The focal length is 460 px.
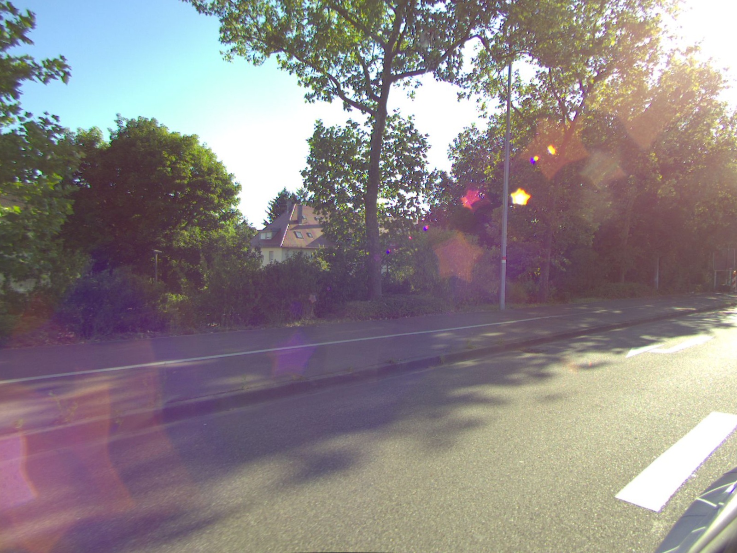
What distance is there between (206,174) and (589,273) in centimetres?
2405

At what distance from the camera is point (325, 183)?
12.7m

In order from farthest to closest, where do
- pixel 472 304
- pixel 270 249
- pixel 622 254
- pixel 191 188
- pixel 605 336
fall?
pixel 270 249 > pixel 191 188 > pixel 622 254 > pixel 472 304 > pixel 605 336

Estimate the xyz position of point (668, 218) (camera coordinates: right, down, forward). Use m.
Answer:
(16.98, -3.17, 26.92)

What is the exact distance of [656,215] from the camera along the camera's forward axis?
27098 millimetres

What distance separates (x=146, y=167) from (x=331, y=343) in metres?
25.1

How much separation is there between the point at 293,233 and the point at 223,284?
53.9 metres

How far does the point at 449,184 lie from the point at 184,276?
4147 cm

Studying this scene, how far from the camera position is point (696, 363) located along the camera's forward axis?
7.86 m

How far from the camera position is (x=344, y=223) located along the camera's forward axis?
12411 millimetres

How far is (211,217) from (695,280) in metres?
35.0

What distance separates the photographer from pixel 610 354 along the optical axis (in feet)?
28.3

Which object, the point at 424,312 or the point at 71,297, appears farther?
the point at 424,312

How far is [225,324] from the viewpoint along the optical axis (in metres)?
10.5

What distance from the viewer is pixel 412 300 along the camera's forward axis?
42.0ft

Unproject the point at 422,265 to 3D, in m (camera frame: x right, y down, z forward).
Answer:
(1.86, -0.38, 16.12)

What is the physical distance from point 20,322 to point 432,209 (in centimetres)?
4143

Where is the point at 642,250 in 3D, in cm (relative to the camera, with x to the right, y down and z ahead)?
(1464, -137, 2538)

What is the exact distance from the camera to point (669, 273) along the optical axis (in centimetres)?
3048

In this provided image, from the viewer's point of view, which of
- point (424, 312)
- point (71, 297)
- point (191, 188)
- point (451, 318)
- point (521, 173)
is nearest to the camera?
point (71, 297)

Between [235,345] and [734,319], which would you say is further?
[734,319]

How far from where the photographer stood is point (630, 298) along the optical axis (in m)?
22.0

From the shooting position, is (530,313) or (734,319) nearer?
(530,313)
